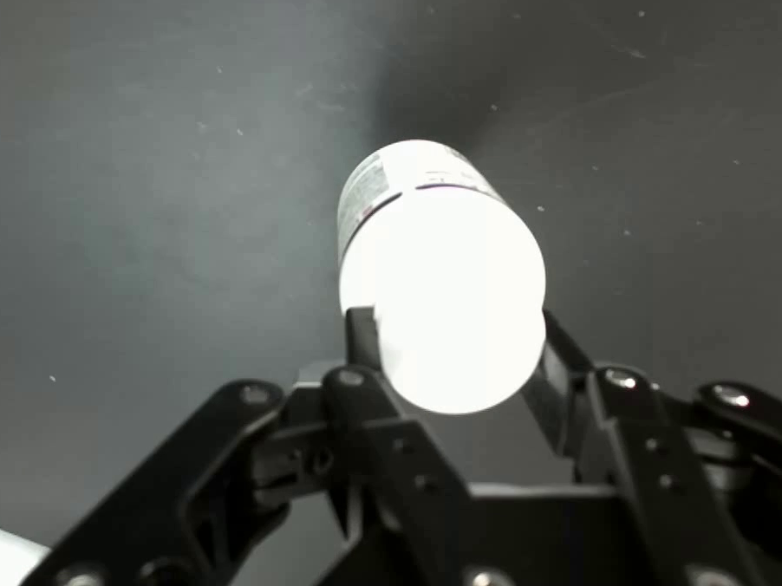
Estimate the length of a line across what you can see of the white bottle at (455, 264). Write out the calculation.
Real size ~ 4.5 cm
Edges: (375, 318), (521, 221)
Size in pixels = sqrt((521 - 375)**2 + (318 - 221)**2) = 175 px
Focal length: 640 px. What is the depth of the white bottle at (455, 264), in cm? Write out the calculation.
Depth = focal length * real size / size in pixels = 640 * 4.5 / 175 = 16.5 cm
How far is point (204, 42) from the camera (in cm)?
29.2
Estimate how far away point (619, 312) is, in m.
0.34
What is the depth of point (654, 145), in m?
0.30
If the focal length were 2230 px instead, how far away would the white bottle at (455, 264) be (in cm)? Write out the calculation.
Depth = focal length * real size / size in pixels = 2230 * 4.5 / 175 = 57.3 cm
